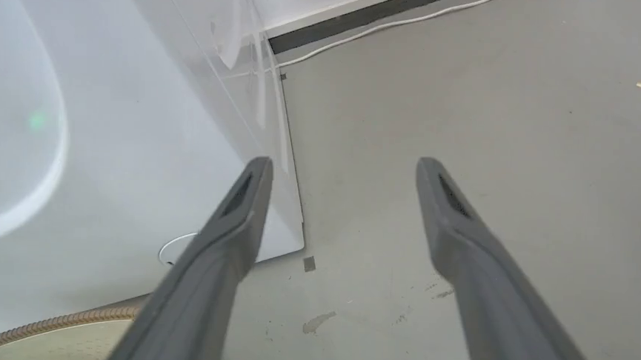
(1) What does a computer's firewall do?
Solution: Filters network traffic
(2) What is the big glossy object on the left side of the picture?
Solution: It is a white appliance that looks like a washing machine.
(3) Straight-line distance, the basket at (32, 358) to the washing machine at (84, 70) (centimetres)?
Solution: 38.3 cm
(4) Give me the range from the camera to the basket at (32, 358). [centimetres]
Solution: 43.9 cm
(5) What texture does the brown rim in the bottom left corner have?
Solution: Ridged, like twisted rope
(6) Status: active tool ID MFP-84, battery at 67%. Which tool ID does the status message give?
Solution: The tool ID is MFP-84.
(7) Depth of point (115, 85) from the viewer (centimetres)?
Solution: 26.4 cm
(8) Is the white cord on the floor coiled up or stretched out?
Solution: Stretched out
(9) What's the camera depth reading for the washing machine at (84, 70) (centimetres)?
Solution: 25.0 cm
